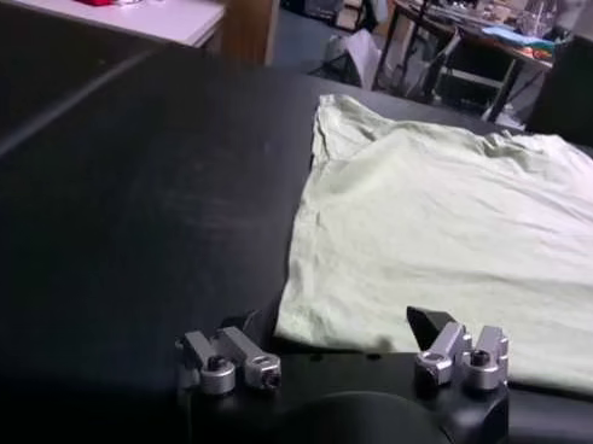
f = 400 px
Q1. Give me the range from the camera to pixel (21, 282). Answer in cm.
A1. Approx. 21.8 centimeters.

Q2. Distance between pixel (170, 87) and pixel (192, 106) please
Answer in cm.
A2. Approx. 5.8 centimeters.

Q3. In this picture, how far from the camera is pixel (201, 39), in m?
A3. Approx. 0.809 meters.

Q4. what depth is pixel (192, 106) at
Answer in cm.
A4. Approx. 45.7 centimeters.

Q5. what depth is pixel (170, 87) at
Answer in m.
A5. Approx. 0.490 meters.

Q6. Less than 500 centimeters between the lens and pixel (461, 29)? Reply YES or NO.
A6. YES.

